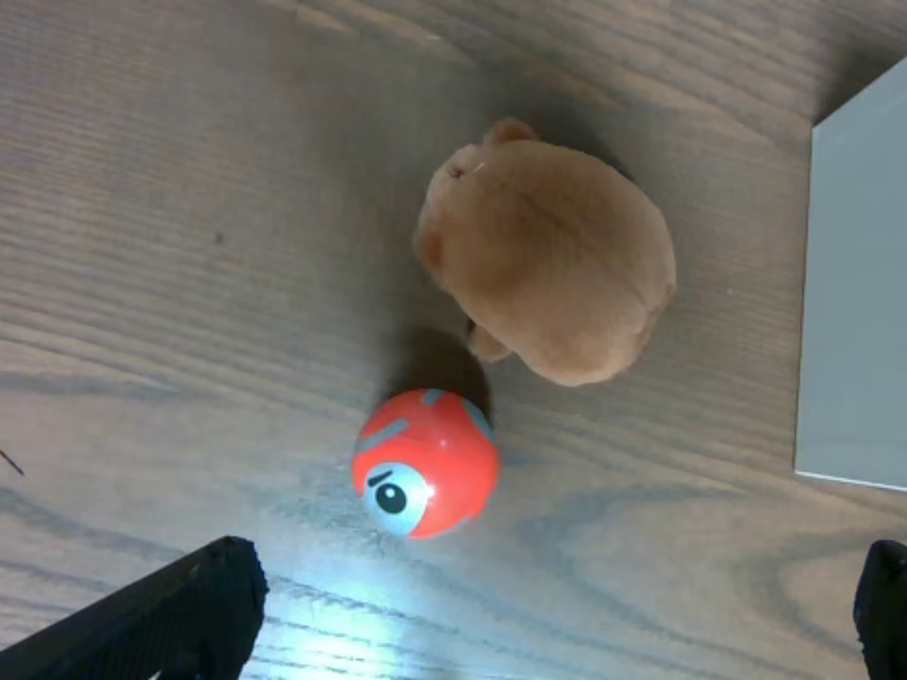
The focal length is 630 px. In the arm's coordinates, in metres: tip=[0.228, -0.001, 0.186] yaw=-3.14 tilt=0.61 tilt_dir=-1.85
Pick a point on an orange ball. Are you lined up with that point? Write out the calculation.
Orange ball: at (426, 453)
Spot straight below the gripper: (472, 488)
Gap right in the image ~ -0.018 m
Gap up in the image ~ 0.014 m
Image right, in the arm's axes = (cos(yaw), sin(yaw)) = (cos(-3.14), sin(-3.14)) = (-1.000, -0.002)
Image up, in the arm's axes = (-sin(yaw), cos(yaw)) = (0.002, -1.000)
Move = gap right * image right + gap up * image up = -0.018 * (-1.000, -0.002) + 0.014 * (0.002, -1.000) = (0.018, -0.014) m
Goal = tip + move = (0.228, -0.001) + (0.018, -0.014) = (0.246, -0.015) m
Length of the move = sqrt(0.018**2 + (-0.014)**2) = 0.023 m
Lined up (within 0.02 m)? 0.023 >= 0.02, so no
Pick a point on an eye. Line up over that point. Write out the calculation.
Eye: at (397, 486)
Spot straight below the gripper: (472, 488)
Gap right in the image ~ -0.028 m
Gap up in the image ~ 0.002 m
Image right, in the arm's axes = (cos(yaw), sin(yaw)) = (cos(-3.14), sin(-3.14)) = (-1.000, -0.002)
Image up, in the arm's axes = (-sin(yaw), cos(yaw)) = (0.002, -1.000)
Move = gap right * image right + gap up * image up = -0.028 * (-1.000, -0.002) + 0.002 * (0.002, -1.000) = (0.028, -0.002) m
Goal = tip + move = (0.228, -0.001) + (0.028, -0.002) = (0.256, -0.003) m
Length of the move = sqrt(0.028**2 + (-0.002)**2) = 0.028 m
Lined up to begin with (within 0.02 m)? 0.028 >= 0.02, so no
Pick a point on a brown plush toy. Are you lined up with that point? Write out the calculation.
Brown plush toy: at (542, 236)
Spot straight below the gripper: (472, 488)
Gap right in the image ~ 0.020 m
Gap up in the image ~ 0.092 m
Image right, in the arm's axes = (cos(yaw), sin(yaw)) = (cos(-3.14), sin(-3.14)) = (-1.000, -0.002)
Image up, in the arm's axes = (-sin(yaw), cos(yaw)) = (0.002, -1.000)
Move = gap right * image right + gap up * image up = 0.020 * (-1.000, -0.002) + 0.092 * (0.002, -1.000) = (-0.020, -0.092) m
Goal = tip + move = (0.228, -0.001) + (-0.020, -0.092) = (0.208, -0.093) m
Length of the move = sqrt((-0.020)**2 + (-0.092)**2) = 0.094 m
Lined up (within 0.02 m)? 0.094 >= 0.02, so no
